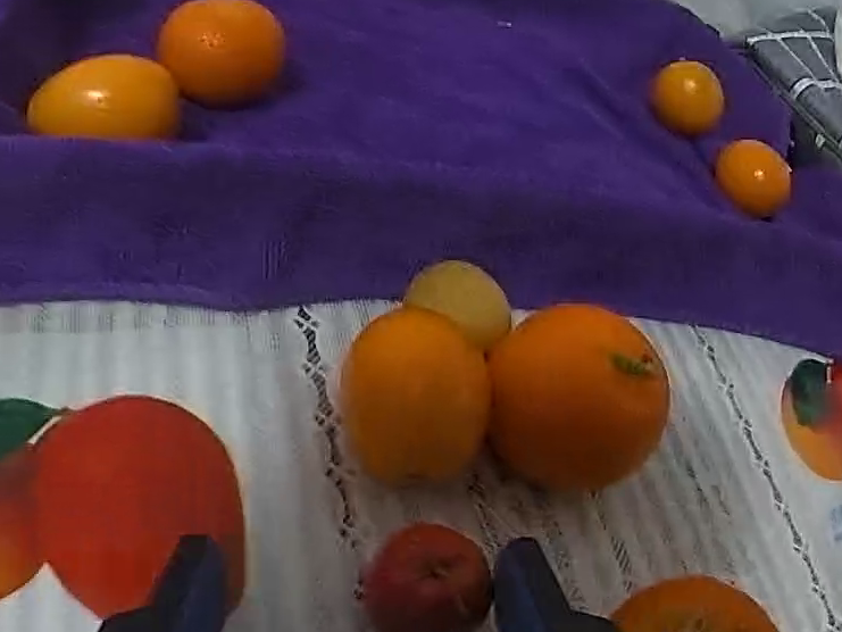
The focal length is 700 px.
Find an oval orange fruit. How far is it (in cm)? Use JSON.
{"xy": [582, 395], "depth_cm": 13.2}
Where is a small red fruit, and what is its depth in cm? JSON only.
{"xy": [424, 590], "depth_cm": 11.5}
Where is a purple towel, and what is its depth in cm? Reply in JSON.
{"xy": [461, 102], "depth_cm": 24.2}
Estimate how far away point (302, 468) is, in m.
0.144
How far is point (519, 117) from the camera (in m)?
0.247
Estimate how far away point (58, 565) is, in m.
0.118
